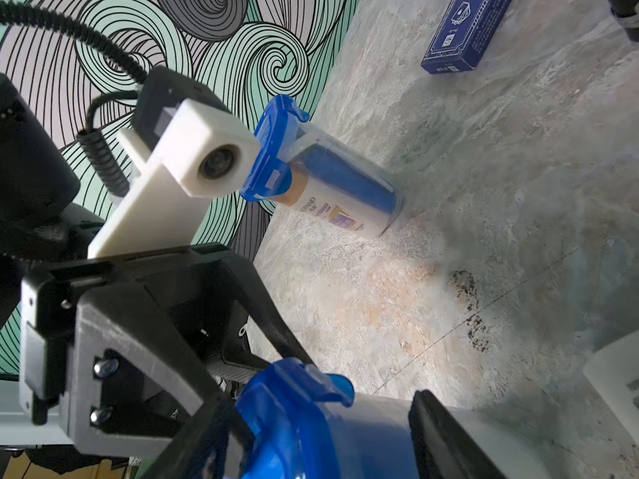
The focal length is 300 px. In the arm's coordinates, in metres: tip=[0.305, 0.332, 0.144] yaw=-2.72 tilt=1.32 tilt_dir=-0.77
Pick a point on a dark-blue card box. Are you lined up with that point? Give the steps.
Dark-blue card box: pixel (469, 17)
Spot straight below the gripper: (337, 410)
Gap right in the image ≈ 0.083 m
Gap up in the image ≈ 0.294 m
Image right, in the arm's axes = (cos(yaw), sin(yaw)) = (cos(-2.72), sin(-2.72)) = (-0.912, -0.409)
Image up, in the arm's axes = (-sin(yaw), cos(yaw)) = (0.409, -0.912)
Move = gap right × image right + gap up × image up = 0.083 × (-0.912, -0.409) + 0.294 × (0.409, -0.912) = (0.045, -0.302) m
Goal = tip + move = (0.305, 0.332) + (0.045, -0.302) = (0.350, 0.030) m
Length of the move = √(0.045² + (-0.302)²) = 0.305 m
Lined up (within 0.02 m)? 0.305 ≥ 0.02, so no
